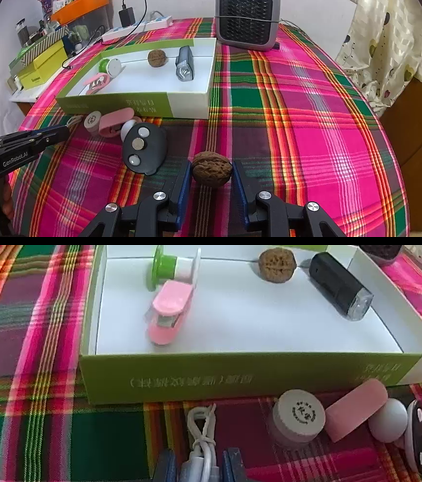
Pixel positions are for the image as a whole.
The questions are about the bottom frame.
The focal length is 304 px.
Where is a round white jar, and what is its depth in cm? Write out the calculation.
Position in the image: (298, 417)
Endpoints: (276, 399), (315, 438)
Size in pixels = sqrt((315 - 276)^2 + (438 - 399)^2) = 55 px
Physical size ≈ 2.6 cm
Depth = focal length * physical size / size in pixels = 304 * 2.6 / 55 = 14.4 cm
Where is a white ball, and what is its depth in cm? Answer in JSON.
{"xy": [388, 421], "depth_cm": 14.5}
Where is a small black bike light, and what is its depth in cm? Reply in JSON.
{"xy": [341, 286], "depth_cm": 21.7}
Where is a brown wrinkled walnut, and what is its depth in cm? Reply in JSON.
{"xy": [271, 266], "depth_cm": 22.2}
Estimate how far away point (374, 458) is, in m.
0.150
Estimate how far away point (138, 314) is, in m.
0.190
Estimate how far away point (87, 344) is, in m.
0.137
